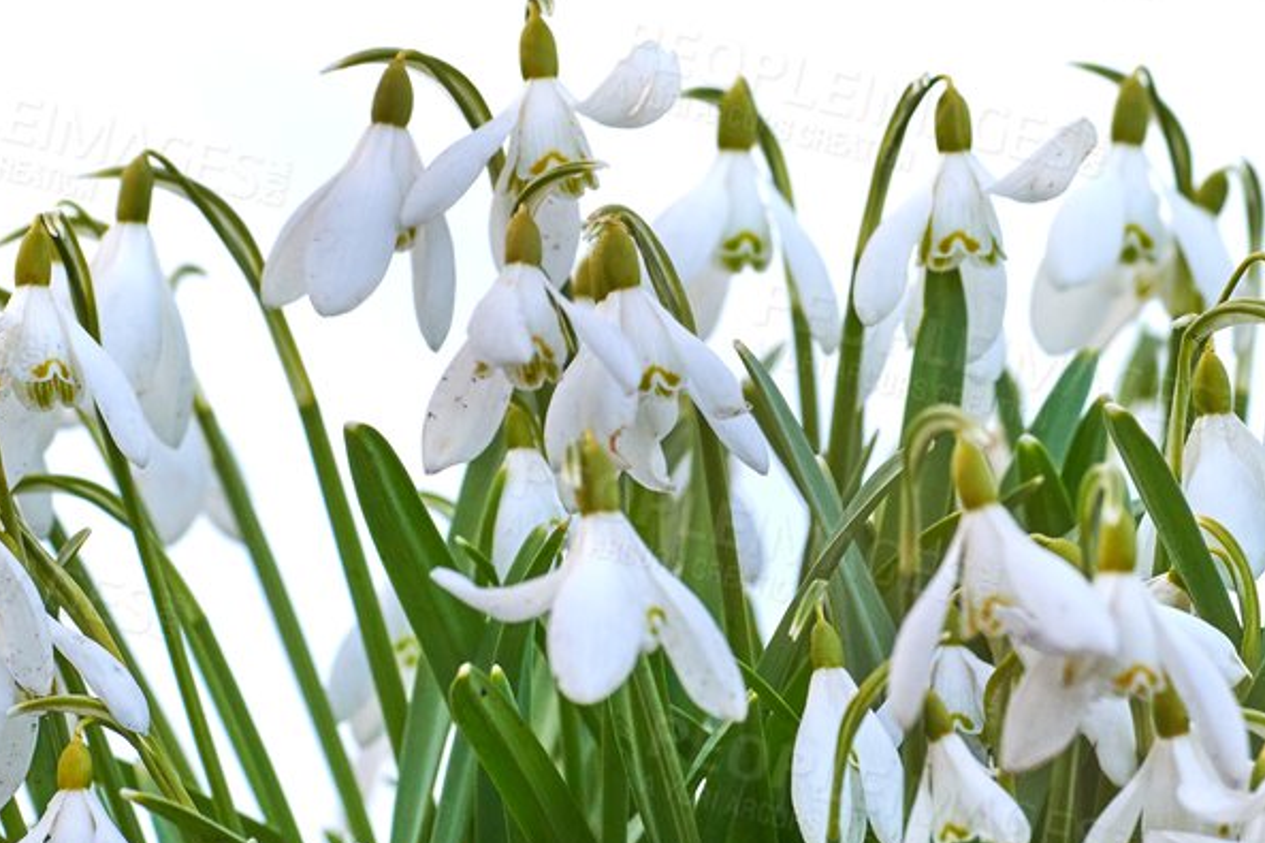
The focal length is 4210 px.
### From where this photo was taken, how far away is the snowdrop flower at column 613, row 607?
approx. 34.7 centimeters

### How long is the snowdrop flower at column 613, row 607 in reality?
approx. 2.8 centimeters

